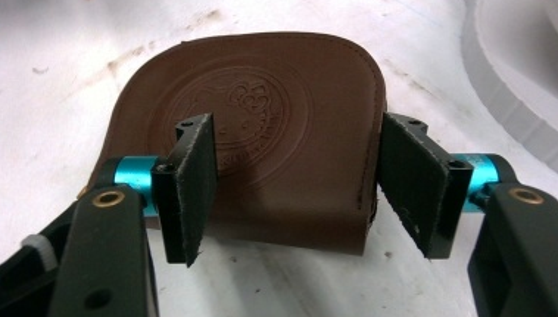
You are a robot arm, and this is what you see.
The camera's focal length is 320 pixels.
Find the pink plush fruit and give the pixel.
not in view
From the camera, how far is the spot at (65, 106)?
approx. 173 mm
